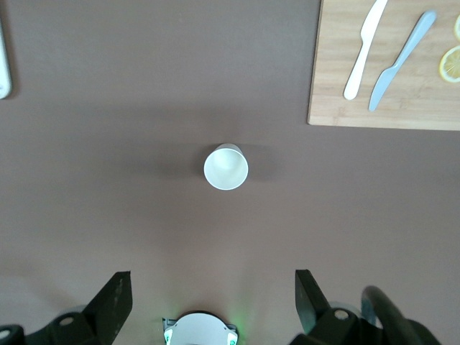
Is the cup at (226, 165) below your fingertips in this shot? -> No.
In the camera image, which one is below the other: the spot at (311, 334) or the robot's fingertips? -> In the camera image, the spot at (311, 334) is below the robot's fingertips.
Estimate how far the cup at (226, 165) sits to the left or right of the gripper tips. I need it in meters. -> I'd say 0.003 m to the right.
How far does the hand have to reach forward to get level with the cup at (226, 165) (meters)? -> Close to 0.403 m.
